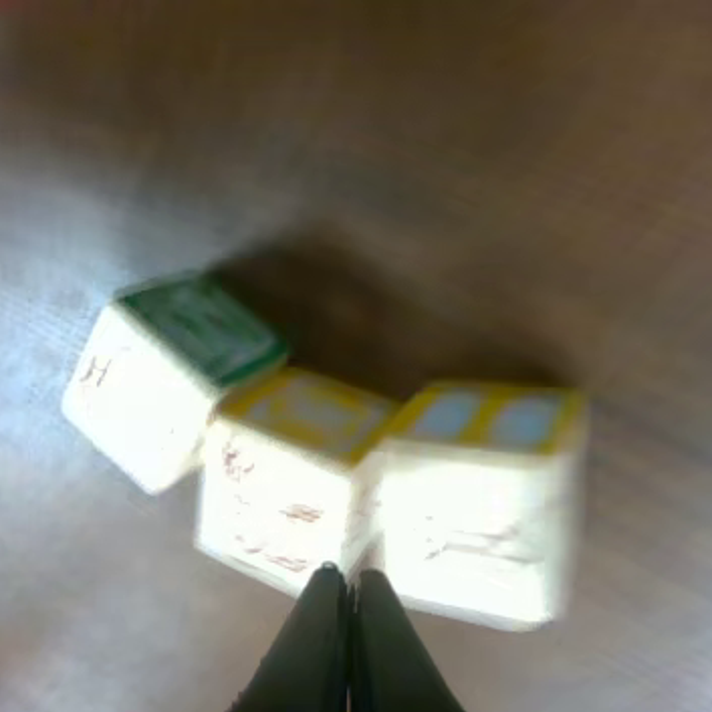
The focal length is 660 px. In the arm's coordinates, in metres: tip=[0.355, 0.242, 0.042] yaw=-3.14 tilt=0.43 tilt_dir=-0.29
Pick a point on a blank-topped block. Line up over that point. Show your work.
Blank-topped block: at (182, 345)
Spot straight below the gripper: (392, 532)
Gap right in the picture ≈ -0.045 m
Gap up in the picture ≈ 0.026 m
Picture right, in the arm's axes = (cos(yaw), sin(yaw)) = (cos(-3.14), sin(-3.14)) = (-1.000, -0.002)
Picture up, in the arm's axes = (-sin(yaw), cos(yaw)) = (0.002, -1.000)
Move = gap right × picture right + gap up × picture up = -0.045 × (-1.000, -0.002) + 0.026 × (0.002, -1.000) = (0.045, -0.026) m
Target = tip + move = (0.355, 0.242) + (0.045, -0.026) = (0.400, 0.216) m
Distance to move = √(0.045² + (-0.026)²) = 0.052 m
Lined up before the move (within 0.02 m)? 0.052 ≥ 0.02, so no
